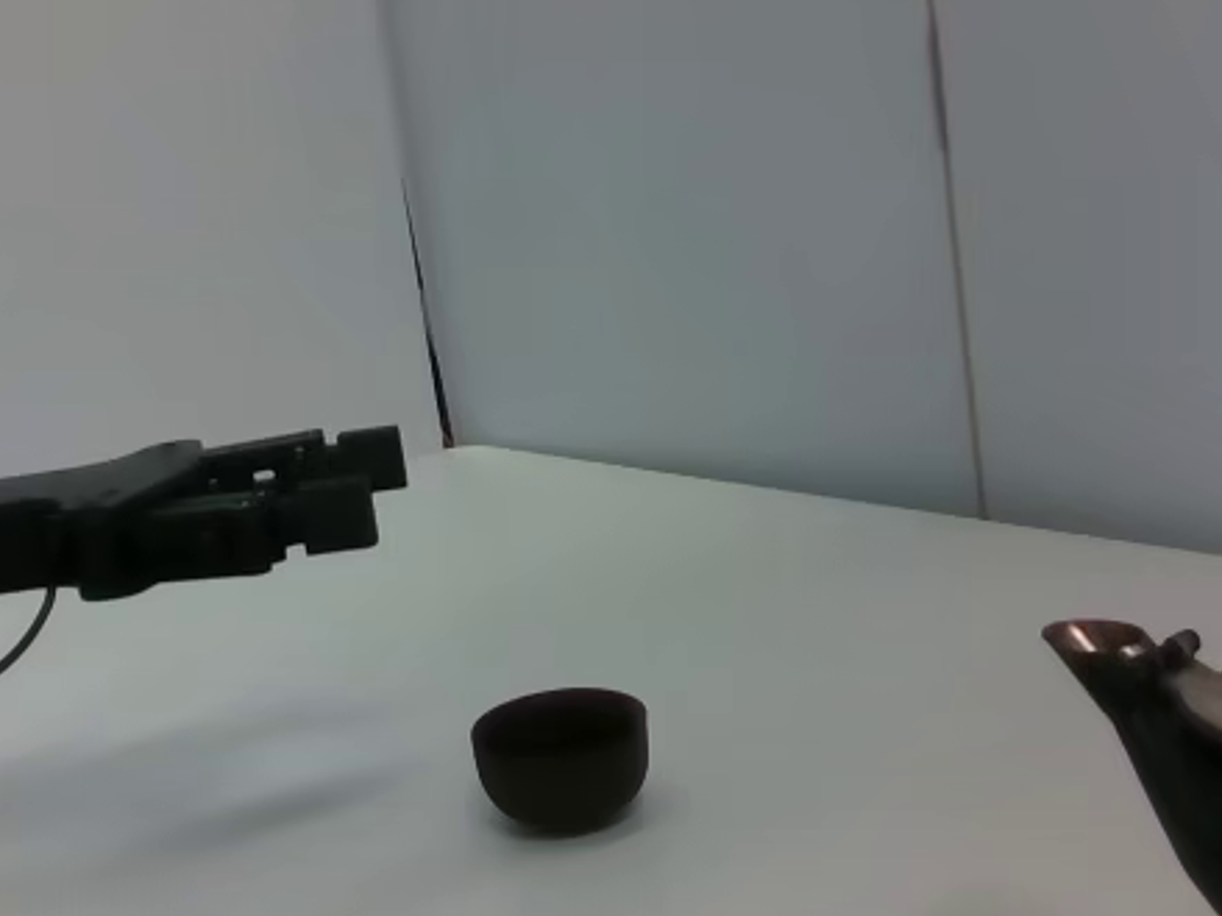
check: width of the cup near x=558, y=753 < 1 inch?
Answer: No.
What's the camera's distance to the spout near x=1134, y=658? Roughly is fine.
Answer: Roughly 0.30 metres.
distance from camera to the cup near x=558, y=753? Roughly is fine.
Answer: Roughly 0.48 metres.
